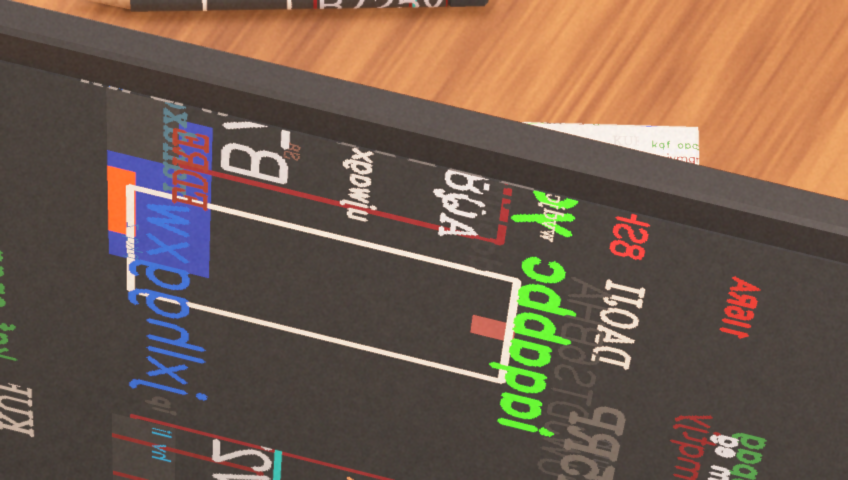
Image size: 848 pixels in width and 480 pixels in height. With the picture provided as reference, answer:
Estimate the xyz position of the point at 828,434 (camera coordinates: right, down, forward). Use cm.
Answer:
(7.9, 3.8, 64.9)

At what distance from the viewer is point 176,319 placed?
67.3 centimetres

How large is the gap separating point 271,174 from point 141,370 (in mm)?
82

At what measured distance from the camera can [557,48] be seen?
2.839ft

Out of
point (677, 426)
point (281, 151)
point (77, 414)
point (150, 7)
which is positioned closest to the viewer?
point (281, 151)

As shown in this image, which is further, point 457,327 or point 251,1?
point 251,1

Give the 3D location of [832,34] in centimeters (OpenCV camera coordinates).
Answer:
(10.6, -5.4, 87.0)

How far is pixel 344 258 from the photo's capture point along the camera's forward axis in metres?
0.64

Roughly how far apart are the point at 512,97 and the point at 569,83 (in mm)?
15

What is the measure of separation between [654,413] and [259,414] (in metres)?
0.09

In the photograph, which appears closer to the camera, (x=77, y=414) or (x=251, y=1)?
(x=77, y=414)

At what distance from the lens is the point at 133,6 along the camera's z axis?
0.86 meters

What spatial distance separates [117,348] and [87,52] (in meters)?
0.10

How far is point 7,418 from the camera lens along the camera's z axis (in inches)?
28.35

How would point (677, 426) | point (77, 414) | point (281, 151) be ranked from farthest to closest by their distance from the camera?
point (77, 414), point (677, 426), point (281, 151)

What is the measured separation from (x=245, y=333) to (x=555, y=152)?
0.315 feet

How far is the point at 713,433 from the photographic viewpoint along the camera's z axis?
2.159 ft

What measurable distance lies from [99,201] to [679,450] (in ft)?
0.41

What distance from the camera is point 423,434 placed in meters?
0.68

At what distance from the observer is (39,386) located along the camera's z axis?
70.7cm

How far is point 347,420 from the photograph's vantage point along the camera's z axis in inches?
27.06

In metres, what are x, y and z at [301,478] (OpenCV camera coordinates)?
(-0.026, 0.051, 0.710)
